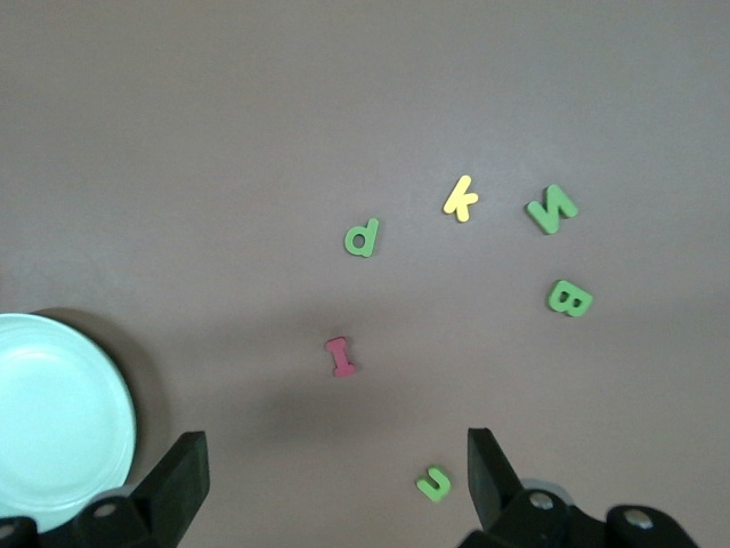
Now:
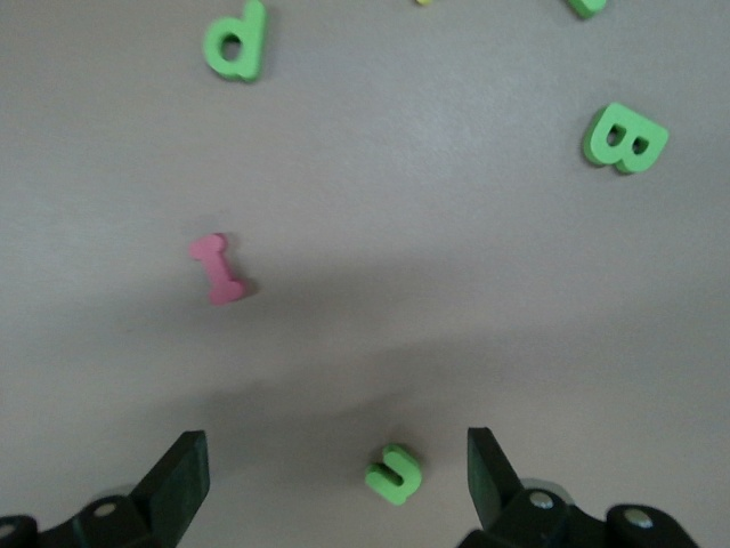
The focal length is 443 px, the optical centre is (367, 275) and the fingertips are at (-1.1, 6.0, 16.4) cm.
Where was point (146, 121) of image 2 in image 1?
[308, 275]
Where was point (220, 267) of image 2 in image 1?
[341, 355]
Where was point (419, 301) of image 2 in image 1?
[453, 380]
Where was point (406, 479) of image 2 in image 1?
[441, 485]
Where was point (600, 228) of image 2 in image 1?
[556, 345]
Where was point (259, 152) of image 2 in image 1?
[369, 294]
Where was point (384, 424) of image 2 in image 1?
[429, 451]
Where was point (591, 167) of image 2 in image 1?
[550, 311]
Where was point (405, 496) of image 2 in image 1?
[440, 496]
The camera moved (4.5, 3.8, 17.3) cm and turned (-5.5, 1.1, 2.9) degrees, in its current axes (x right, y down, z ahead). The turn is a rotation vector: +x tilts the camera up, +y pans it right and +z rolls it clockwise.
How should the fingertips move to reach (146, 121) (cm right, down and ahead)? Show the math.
In image 1: (308, 275)
Lens distortion: small
With the camera's turn undone = (308, 275) rotated by (5.5, -1.1, -2.9) degrees = (298, 236)
Shift in x = 298 - 146 = 152 px
Pixels from centre = 298 - 367 = -69 px
Depth = (focal length * move right - pixels from centre * move ahead) / shift = (443 * 4.5 - (-69) * 17.3) / 152 = (1993.5 - (-1193.7)) / 152 = 3187.2 / 152 = 21.0 cm
Right of the camera ~ -10.6 cm
Down from the camera ~ -7.4 cm
From the fingertips = (right, down, depth) - fingertips = (-10.6, -7.4, 21.0) - (-1.1, 6.0, 16.4) = (-9.5, -13.4, 4.6) cm
Would closing now pinch that exact spot? no
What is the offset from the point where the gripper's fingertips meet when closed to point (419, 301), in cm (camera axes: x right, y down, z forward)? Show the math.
In image 1: (453, 380)
Lens distortion: small
With the camera's turn undone = (453, 380) rotated by (5.5, -1.1, -2.9) degrees = (447, 332)
Shift in y = 332 - 301 = 31 px
Pixels from centre = 332 - 275 = 57 px
Depth = (focal length * move down - pixels from centre * move ahead) / shift = (443 * 3.8 - 57 * 17.3) / 31 = (1683.4 - 986.1) / 31 = 697.3 / 31 = 22.5 cm
Right of the camera = (x - centre x) * depth / focal length = (419 - 367) * 22.5 / 443 = 2.6 cm
Down from the camera = (y - centre y) * depth / focal length = (301 - 275) * 22.5 / 443 = 1.3 cm
From the fingertips = (right, down, depth) - fingertips = (2.6, 1.3, 22.5) - (-1.1, 6.0, 16.4) = (3.7, -4.7, 6.1) cm
Would closing now pinch that exact spot? no
